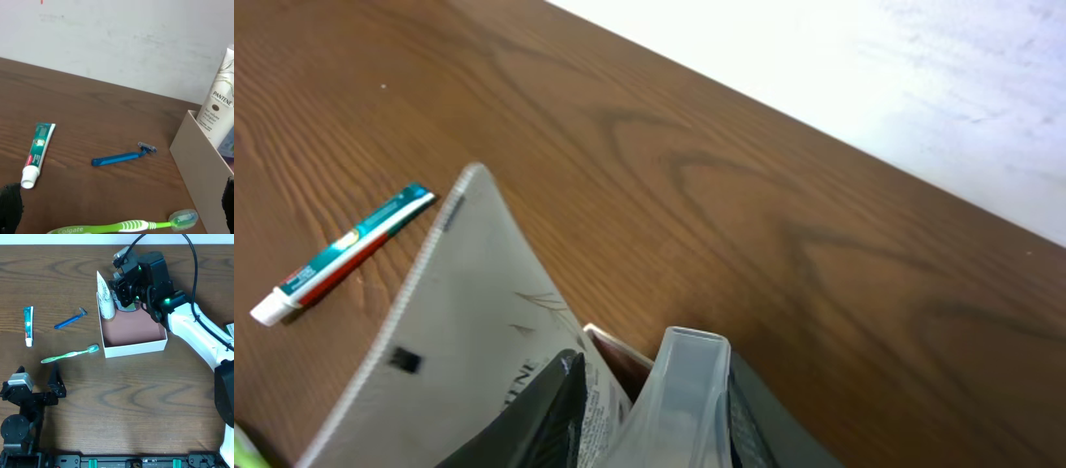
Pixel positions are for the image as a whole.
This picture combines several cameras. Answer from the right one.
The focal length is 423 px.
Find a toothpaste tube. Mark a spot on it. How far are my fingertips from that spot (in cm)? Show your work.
Where the fingertips would meet: pixel (645, 387), depth ≈ 9.5 cm
Toothpaste tube: pixel (347, 254), depth ≈ 31.5 cm
Forward = object depth − fingertip depth = 31.5 − 9.5 = 22.0 cm
Right of the fingertips ≈ -22.6 cm
Down from the fingertips ≈ -1.8 cm
Straight-line distance = √(forward² + right² + down²) = √(22.0² + (-22.6)² + (-1.8)²) = 31.6 cm
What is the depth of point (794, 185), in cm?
33.0
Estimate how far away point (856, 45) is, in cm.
28.0
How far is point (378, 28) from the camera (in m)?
0.509
